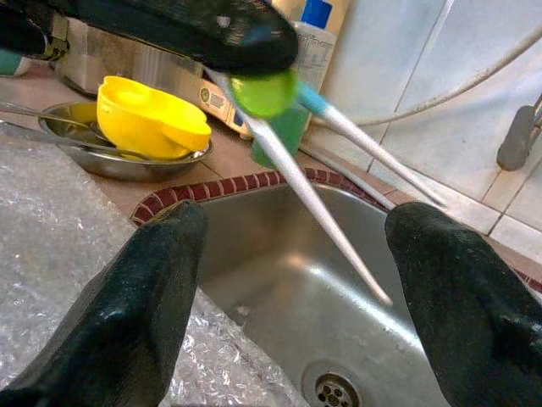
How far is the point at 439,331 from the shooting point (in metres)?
0.07

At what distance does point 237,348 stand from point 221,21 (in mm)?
137

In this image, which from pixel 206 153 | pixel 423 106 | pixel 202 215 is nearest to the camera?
pixel 202 215

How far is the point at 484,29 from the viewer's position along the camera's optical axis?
0.42 m

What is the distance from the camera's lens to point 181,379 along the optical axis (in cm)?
14.2

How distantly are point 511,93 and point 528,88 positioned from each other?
16mm

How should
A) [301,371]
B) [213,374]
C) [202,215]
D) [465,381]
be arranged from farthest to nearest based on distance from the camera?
[301,371]
[213,374]
[202,215]
[465,381]

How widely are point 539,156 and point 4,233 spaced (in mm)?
523

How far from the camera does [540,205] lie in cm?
41.6

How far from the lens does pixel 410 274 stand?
8.8 cm

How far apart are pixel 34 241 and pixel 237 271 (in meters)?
0.28

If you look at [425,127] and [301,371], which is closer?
[301,371]

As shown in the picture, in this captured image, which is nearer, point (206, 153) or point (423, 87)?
point (206, 153)

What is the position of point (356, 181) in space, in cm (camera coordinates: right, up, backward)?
(12.0, 2.4, -48.0)

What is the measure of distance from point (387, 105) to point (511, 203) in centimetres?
21.2

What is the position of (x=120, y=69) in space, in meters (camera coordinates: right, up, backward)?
(-0.209, 0.180, -0.473)

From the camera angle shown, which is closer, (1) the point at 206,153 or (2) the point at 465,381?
(2) the point at 465,381

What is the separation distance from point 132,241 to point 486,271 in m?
0.07

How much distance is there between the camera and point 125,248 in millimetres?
69

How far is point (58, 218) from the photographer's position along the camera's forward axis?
0.21 meters

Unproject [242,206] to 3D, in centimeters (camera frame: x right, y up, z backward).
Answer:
(-3.4, -0.8, -40.0)

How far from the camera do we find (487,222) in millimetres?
452

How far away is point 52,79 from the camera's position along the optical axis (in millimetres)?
515
